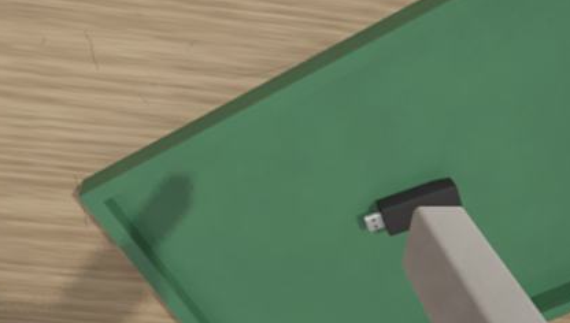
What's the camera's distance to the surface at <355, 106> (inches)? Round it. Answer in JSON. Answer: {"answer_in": 10}
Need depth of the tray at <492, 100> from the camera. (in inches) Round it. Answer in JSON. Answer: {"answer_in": 10}
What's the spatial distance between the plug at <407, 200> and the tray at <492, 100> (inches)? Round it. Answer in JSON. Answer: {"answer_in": 2}
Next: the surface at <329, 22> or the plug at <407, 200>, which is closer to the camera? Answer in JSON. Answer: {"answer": "surface at <329, 22>"}
